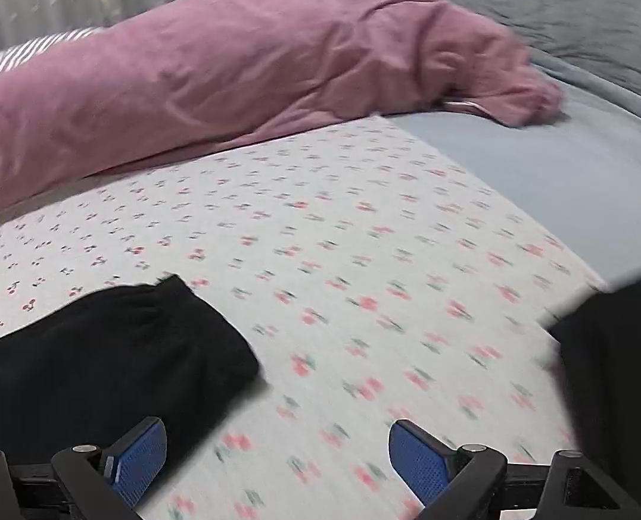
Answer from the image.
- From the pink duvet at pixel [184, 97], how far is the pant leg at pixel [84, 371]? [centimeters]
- roughly 39 cm
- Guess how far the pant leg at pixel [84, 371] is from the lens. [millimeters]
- roughly 218 mm
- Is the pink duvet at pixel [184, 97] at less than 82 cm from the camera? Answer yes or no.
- yes
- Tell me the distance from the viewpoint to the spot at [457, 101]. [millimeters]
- roughly 619 mm
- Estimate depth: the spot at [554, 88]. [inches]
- roughly 23 in
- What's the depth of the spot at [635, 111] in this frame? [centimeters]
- roughly 64 cm
